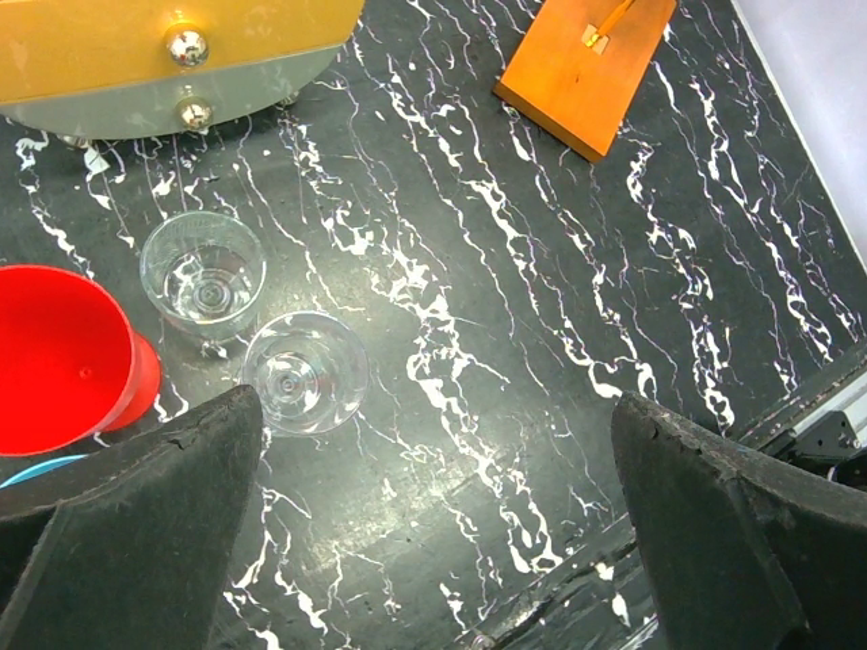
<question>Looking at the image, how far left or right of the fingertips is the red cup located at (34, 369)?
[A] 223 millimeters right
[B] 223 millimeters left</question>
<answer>B</answer>
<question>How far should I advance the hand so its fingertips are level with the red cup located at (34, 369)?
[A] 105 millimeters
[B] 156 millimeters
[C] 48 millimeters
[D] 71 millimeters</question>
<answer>A</answer>
